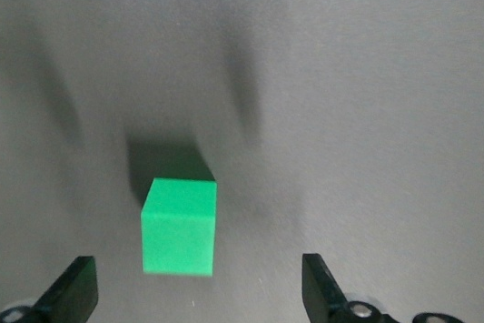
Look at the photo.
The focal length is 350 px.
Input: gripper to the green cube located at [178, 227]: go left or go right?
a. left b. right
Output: a
